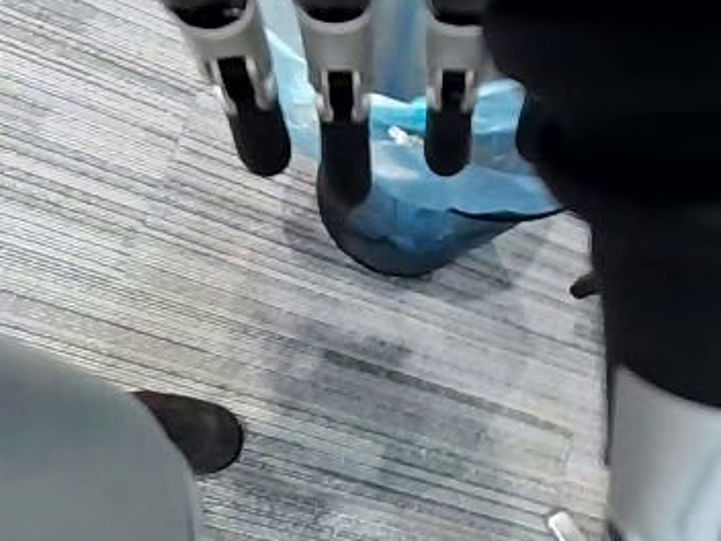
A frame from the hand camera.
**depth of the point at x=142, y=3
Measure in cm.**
About 63.3 centimeters.

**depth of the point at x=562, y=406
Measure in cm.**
About 62.7 centimeters.

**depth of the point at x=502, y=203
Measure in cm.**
About 37.2 centimeters.

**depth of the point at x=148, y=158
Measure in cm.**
About 59.7 centimeters.

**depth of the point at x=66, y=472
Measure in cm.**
About 15.9 centimeters.

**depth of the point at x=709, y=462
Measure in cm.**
About 6.7 centimeters.

